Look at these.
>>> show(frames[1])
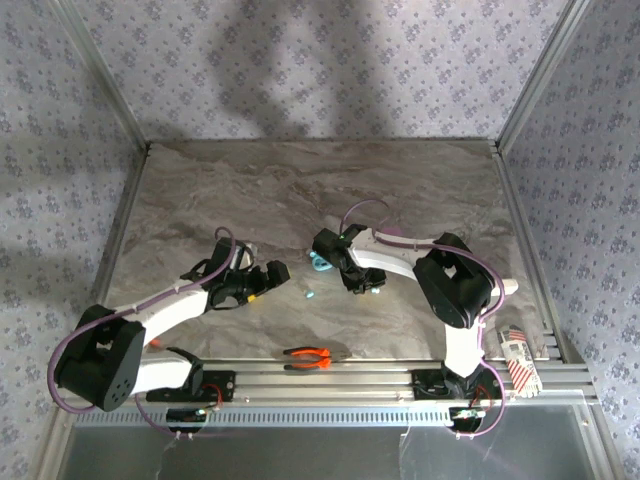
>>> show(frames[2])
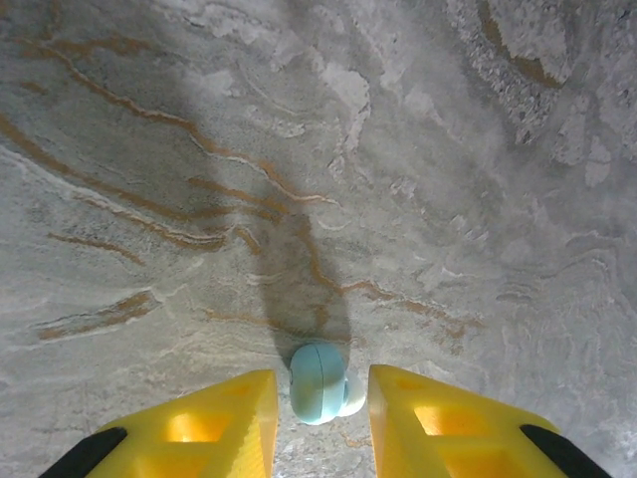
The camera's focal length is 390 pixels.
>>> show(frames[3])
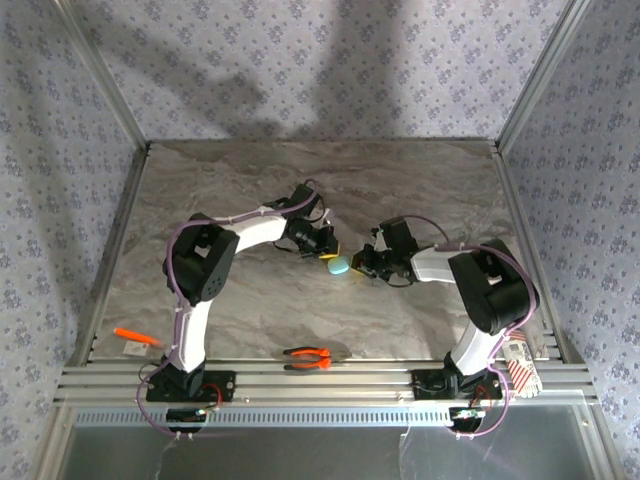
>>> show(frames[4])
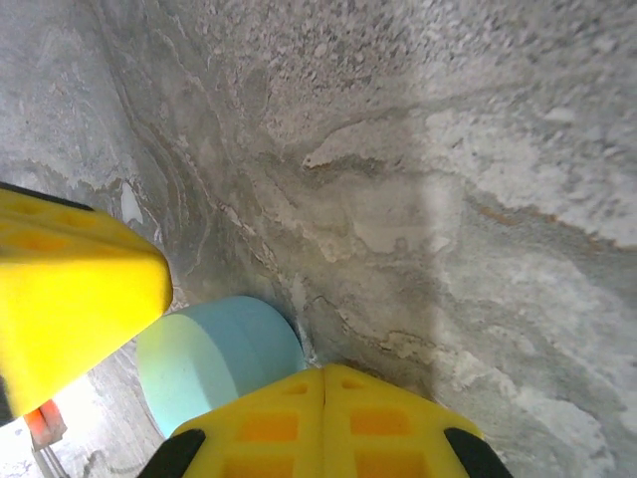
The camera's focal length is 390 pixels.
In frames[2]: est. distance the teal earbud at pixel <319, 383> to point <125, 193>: 6.2 cm
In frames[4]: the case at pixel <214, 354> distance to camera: 8.8 cm
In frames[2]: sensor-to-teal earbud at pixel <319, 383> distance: 9.6 cm
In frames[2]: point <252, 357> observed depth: 10.2 cm
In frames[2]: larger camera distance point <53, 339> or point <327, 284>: point <327, 284>
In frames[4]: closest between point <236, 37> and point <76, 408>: point <236, 37>
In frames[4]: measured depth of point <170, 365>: 10.1 cm
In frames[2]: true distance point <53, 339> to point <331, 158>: 7.3 cm
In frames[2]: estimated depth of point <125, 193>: 7.8 cm
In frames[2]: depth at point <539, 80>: 10.5 cm
